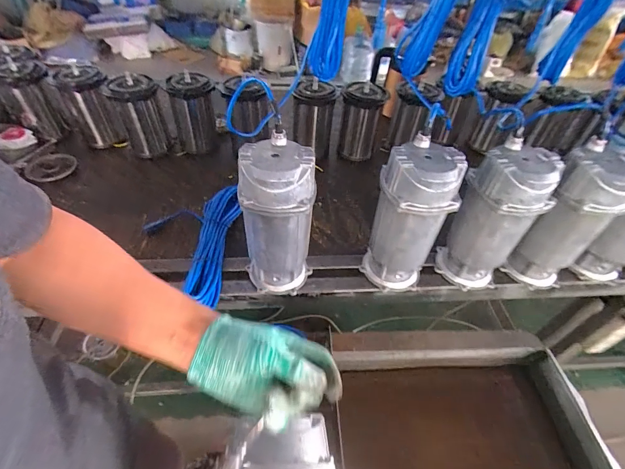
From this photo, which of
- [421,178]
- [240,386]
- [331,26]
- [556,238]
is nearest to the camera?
[240,386]

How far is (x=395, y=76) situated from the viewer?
46.01 inches

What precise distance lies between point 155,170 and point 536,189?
1.039 meters

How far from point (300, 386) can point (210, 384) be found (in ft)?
0.313

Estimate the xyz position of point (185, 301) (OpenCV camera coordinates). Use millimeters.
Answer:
(-138, 72, 360)

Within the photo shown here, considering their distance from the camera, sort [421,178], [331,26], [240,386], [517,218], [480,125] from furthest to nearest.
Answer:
[480,125]
[331,26]
[517,218]
[421,178]
[240,386]

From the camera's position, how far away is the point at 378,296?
730mm

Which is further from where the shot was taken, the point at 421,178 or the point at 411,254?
the point at 411,254

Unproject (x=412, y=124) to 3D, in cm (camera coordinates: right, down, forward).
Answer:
(32.3, -35.6, 107.1)

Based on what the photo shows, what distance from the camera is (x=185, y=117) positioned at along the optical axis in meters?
1.003

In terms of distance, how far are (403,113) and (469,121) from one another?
0.877 feet

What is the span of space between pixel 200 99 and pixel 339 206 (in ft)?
1.757

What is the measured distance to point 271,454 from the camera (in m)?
0.393

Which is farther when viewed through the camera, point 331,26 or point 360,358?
point 331,26

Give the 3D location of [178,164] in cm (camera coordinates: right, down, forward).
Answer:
(-42.7, -22.1, 105.8)

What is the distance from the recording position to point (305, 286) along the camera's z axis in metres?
0.715

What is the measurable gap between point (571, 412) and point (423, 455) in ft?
0.929

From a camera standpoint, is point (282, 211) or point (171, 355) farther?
point (282, 211)

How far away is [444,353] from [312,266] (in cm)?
32.6

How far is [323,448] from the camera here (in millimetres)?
419

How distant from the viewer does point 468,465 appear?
25.06 inches

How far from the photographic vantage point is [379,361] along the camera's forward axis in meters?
0.653

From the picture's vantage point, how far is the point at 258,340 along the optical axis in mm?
334
